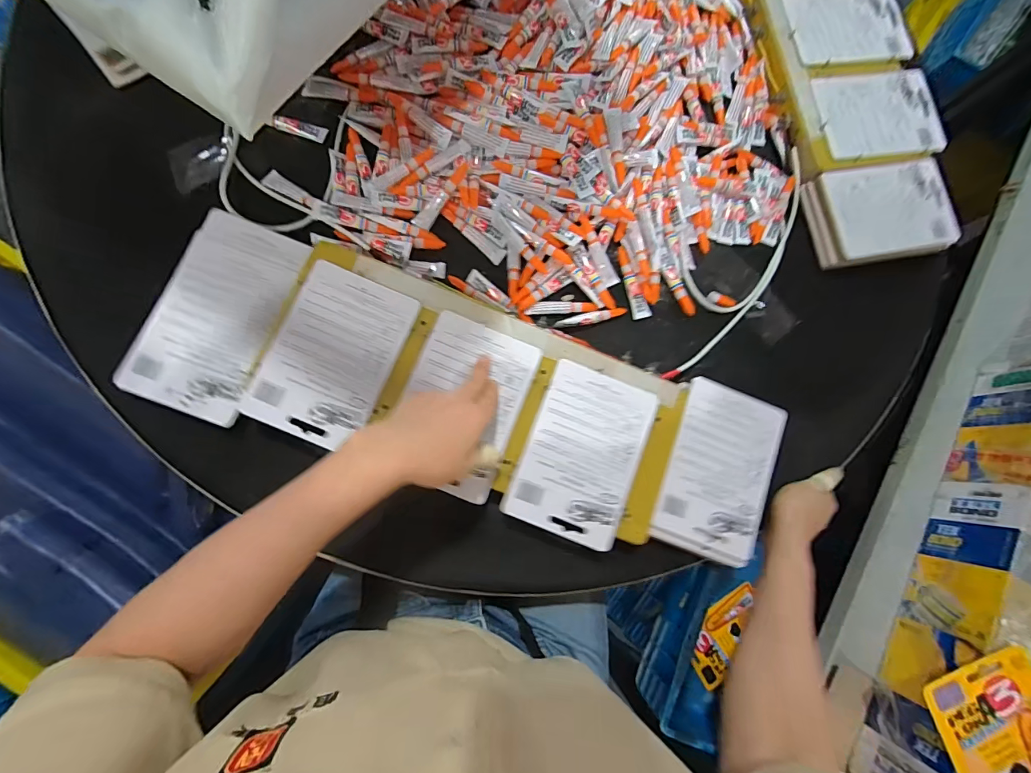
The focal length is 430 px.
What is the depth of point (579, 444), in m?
0.428
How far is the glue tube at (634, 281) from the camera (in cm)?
50.3
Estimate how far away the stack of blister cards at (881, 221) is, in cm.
54.2
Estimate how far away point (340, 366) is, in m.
0.413
